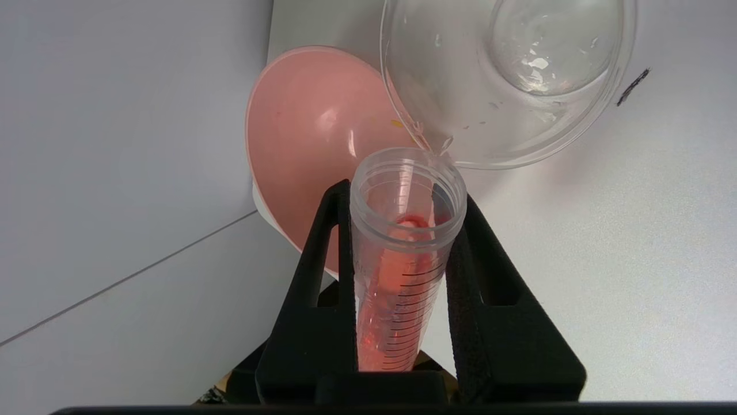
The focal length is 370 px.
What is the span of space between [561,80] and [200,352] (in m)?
0.572

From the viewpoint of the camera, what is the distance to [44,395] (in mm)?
340

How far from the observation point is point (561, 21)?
7.41 inches

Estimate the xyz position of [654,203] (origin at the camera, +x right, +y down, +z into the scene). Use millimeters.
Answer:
(158, -1, 200)

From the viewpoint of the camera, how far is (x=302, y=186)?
0.290m

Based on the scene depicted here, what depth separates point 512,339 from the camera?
0.069m

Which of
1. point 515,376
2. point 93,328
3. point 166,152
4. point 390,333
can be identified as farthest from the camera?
point 93,328

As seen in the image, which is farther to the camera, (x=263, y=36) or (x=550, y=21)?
(x=263, y=36)

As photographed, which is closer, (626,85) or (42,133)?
(626,85)

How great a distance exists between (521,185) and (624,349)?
128 mm

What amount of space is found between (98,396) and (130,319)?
11.5cm

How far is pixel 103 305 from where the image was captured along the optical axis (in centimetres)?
33.3

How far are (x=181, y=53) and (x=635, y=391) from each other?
387 millimetres

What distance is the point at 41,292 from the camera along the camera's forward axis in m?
0.275

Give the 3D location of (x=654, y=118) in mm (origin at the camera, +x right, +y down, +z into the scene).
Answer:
(146, -43, 185)

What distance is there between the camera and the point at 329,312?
7.6 cm

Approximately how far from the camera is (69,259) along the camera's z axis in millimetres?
278

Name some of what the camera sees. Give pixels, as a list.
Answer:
- clear glass beaker (506, 80)
